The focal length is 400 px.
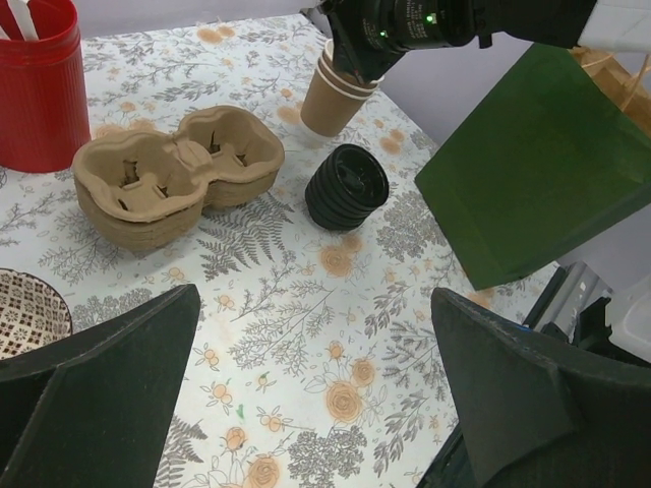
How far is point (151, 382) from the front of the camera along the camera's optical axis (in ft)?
0.36

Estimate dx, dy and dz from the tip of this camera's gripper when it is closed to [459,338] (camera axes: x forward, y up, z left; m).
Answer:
(-0.027, -0.010, -0.045)

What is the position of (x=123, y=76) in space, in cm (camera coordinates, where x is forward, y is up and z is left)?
(54.3, 23.5, 26.7)

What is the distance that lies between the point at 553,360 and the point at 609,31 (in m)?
0.29

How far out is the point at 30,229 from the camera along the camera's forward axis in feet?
1.27

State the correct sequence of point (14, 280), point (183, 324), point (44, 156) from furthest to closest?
point (44, 156)
point (14, 280)
point (183, 324)

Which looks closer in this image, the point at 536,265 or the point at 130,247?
the point at 130,247

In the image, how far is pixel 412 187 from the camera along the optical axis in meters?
0.65

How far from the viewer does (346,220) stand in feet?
1.64

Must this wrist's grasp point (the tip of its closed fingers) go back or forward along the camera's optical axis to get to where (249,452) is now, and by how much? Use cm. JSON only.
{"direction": "forward", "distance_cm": 20.6}

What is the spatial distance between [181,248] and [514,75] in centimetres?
44.8

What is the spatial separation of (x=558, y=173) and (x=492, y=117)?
117 mm

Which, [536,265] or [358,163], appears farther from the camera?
[536,265]

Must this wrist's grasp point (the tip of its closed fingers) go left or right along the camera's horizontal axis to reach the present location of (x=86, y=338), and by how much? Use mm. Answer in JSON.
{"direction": "left", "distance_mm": 53}

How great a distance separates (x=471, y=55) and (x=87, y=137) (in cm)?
61.1

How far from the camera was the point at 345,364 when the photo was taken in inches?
17.23

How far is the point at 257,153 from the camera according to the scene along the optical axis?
0.47 metres

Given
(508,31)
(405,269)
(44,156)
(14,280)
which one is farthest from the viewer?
(405,269)

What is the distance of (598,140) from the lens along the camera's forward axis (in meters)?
0.41

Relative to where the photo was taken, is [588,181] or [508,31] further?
[588,181]

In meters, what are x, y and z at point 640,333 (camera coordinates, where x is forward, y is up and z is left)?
(0.386, -0.085, -0.317)

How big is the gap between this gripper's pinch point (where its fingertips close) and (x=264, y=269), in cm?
31.9

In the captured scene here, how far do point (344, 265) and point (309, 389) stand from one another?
16.5 cm

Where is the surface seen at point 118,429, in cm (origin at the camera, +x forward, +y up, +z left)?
(9.2, -4.2, 4.6)

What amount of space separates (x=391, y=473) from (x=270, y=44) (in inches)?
27.40

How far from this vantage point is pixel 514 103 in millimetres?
487

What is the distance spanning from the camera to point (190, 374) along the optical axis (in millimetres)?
373
